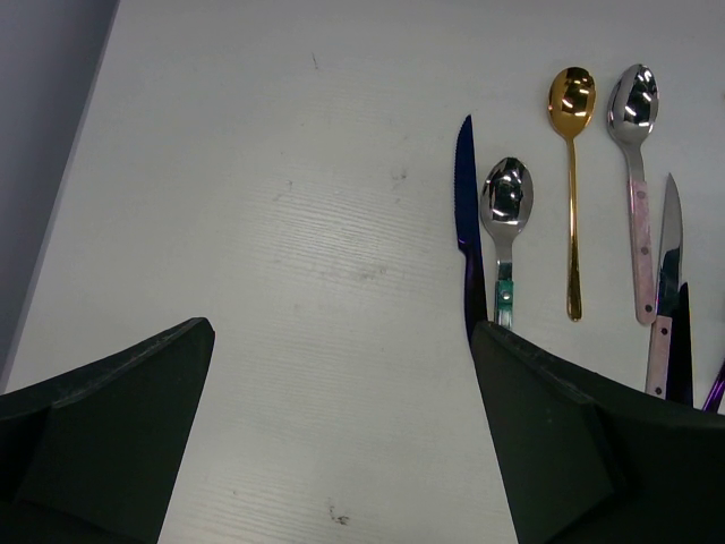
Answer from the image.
If the photo is revealed on screen with a downward wipe, which of the teal-handled silver spoon at column 506, row 197 or the gold spoon at column 572, row 93 shows up first?
the gold spoon
Which side of the teal-handled silver spoon at column 506, row 197 do I put my fingers on to slide it closer to the gripper, left or right, in the camera view?
right
